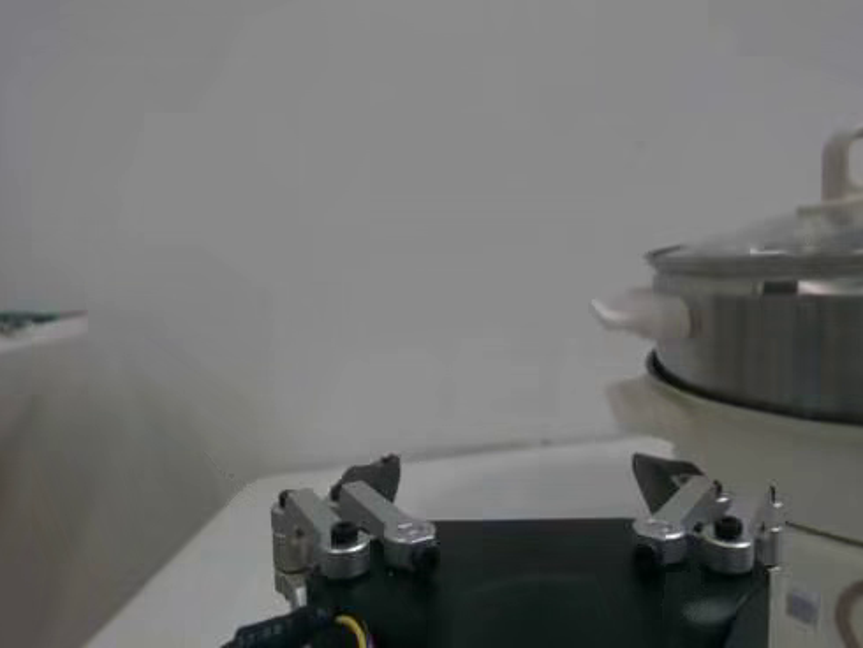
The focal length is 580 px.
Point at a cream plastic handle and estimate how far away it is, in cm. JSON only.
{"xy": [649, 314], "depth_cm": 32.3}
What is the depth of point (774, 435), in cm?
27.2
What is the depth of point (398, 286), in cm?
64.4
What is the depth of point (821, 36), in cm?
59.4
